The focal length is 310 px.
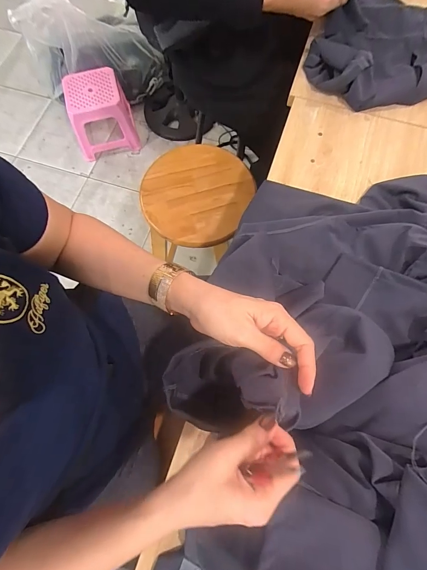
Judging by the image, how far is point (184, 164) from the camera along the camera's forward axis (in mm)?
788

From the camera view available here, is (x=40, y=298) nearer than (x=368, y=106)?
Yes

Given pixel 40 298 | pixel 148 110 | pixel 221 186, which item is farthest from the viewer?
pixel 148 110

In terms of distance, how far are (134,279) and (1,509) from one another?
207 mm

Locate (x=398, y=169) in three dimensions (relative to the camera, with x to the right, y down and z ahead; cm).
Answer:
(34.1, -21.3, 57.4)

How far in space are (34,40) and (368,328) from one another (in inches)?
64.35

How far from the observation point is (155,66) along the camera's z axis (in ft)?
4.864

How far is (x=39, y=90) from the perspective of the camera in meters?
1.521

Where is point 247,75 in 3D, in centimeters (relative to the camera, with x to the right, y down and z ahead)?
(8.4, -52.4, 78.2)

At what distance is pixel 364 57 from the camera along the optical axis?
583 mm

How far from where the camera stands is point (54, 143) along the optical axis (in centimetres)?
154.2

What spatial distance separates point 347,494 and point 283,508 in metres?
0.064

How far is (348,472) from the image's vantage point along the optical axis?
31.2cm

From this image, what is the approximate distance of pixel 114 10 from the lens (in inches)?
57.06

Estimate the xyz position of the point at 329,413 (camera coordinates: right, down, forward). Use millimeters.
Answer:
(133, 147, 357)

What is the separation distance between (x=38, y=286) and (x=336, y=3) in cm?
71.8

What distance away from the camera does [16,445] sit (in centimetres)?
22.0

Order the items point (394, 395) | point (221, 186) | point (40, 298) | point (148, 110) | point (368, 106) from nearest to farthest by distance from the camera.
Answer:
point (40, 298)
point (394, 395)
point (368, 106)
point (221, 186)
point (148, 110)

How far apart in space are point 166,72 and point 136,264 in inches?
63.32

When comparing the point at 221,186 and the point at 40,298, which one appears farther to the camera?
the point at 221,186

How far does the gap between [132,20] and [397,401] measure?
1.683 meters

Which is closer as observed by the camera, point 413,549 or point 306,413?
point 413,549

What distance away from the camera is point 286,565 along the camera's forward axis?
285 millimetres
